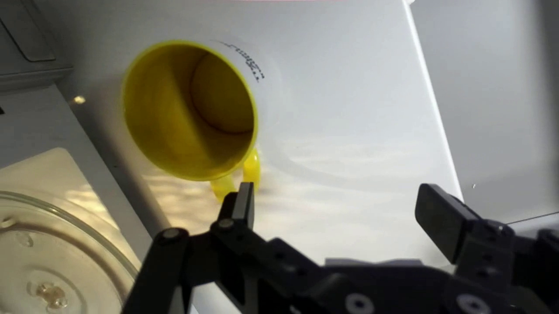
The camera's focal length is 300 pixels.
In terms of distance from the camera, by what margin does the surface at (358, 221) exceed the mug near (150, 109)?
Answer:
Roughly 8.5 centimeters.
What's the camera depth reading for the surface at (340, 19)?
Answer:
Roughly 22.3 centimeters.
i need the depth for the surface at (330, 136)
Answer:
Roughly 25.6 centimeters.
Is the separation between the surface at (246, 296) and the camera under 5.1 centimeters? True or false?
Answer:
False.
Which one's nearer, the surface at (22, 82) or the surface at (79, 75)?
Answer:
The surface at (22, 82).
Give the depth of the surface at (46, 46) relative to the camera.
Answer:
Roughly 23.8 centimeters.
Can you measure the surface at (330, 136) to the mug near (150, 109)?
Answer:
Roughly 14.3 centimeters.
